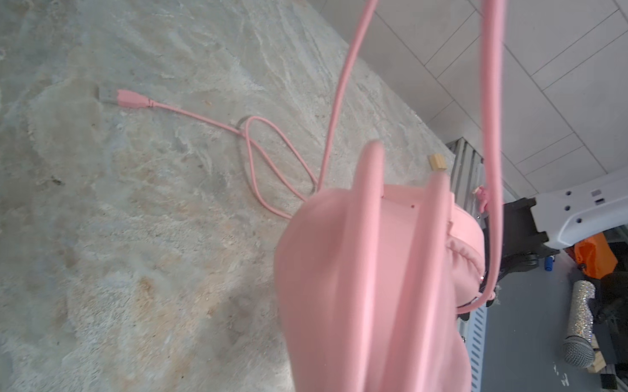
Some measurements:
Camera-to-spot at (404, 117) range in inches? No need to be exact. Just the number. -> 23
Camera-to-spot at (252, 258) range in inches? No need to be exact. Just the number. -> 13
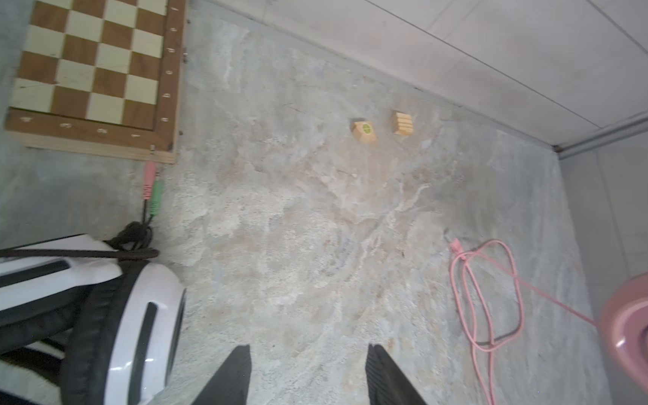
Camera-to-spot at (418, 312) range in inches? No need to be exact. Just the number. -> 14
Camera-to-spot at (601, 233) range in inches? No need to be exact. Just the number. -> 25
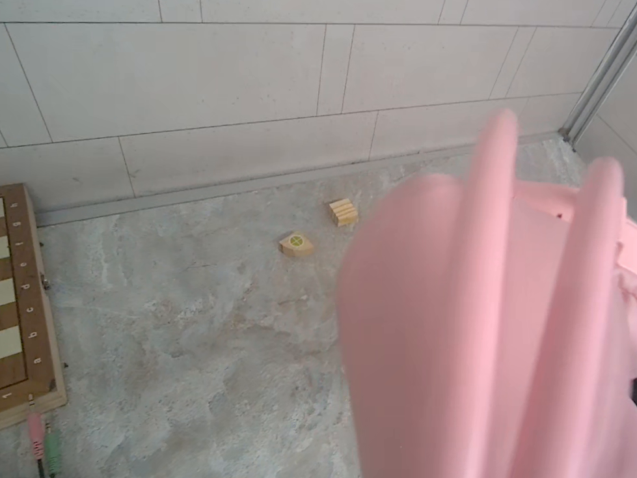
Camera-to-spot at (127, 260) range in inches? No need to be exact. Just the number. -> 21
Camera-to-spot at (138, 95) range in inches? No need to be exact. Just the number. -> 21
